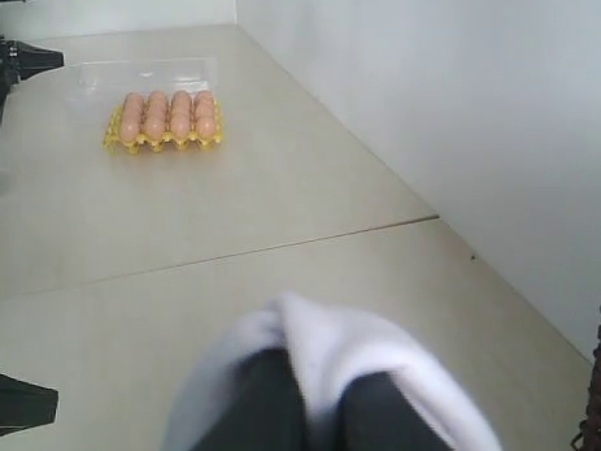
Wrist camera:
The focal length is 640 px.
Report the depth value at pixel (562, 199). Use a full sentence. The estimated depth of pixel (562, 199) from the camera is 75.1 cm.
I'm checking: the yellow egg tray at (164, 118) further than 80 cm from the camera? yes
checking depth order, the white T-shirt at (349, 351) or pixel (138, 156) nearer the camera? Use a full sentence. Measured from the camera, the closer of the white T-shirt at (349, 351) and pixel (138, 156) is the white T-shirt at (349, 351).
How far does pixel (268, 206) lie from the point of view of this shot? Use a full sentence. Measured from the camera, pixel (268, 206) is 106.1 cm away.
I want to know how far pixel (117, 69) is from the camera. Use a full sentence. The estimated depth of pixel (117, 69) from the camera is 162.5 cm.
